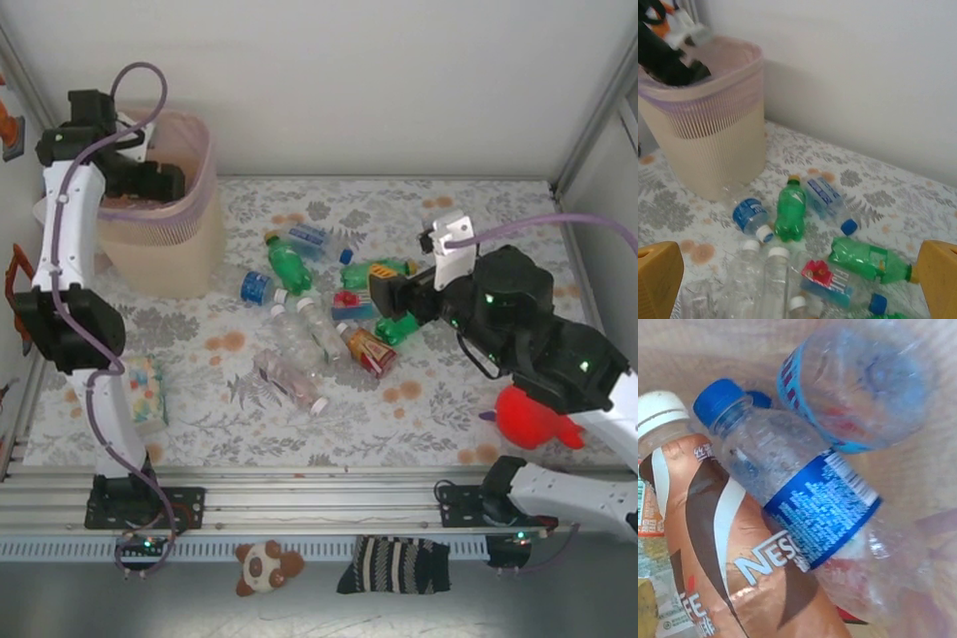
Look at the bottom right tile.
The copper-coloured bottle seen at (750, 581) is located 7cm from the end effector's fingertips.
